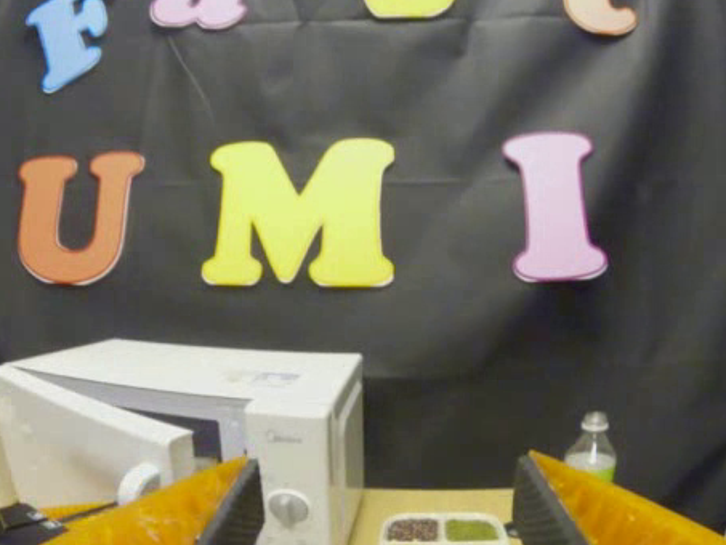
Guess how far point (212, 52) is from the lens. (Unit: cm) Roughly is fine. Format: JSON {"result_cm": 90}
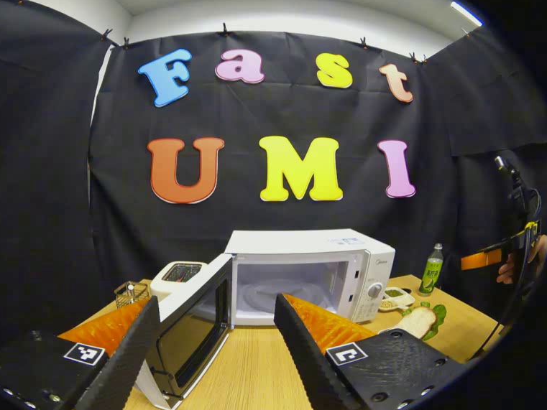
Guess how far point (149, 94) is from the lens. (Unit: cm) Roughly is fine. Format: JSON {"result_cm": 80}
